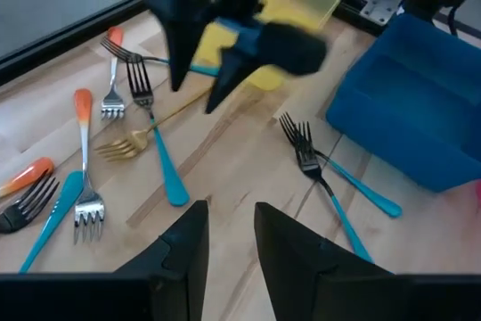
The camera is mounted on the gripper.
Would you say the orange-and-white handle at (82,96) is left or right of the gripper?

Pretty sure it's left.

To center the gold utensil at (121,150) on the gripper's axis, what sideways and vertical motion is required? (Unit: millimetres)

To line the gripper up with the gold utensil at (121,150) in its own frame, it should move 103 mm to the left and 38 mm down.

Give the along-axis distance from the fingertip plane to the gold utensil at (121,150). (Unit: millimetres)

202 mm.

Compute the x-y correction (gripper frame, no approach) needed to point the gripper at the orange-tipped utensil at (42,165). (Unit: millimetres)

You'd move 174 mm to the left and 44 mm down.

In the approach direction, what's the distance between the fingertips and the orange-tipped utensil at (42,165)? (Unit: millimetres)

170 mm from the fingertips.

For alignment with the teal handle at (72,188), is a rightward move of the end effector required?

No

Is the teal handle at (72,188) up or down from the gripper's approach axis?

In the tool frame, the vertical direction toward the teal handle at (72,188) is down.

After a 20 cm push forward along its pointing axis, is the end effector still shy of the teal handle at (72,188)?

No

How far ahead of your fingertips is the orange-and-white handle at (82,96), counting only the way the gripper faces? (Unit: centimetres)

Still 25.3 cm.

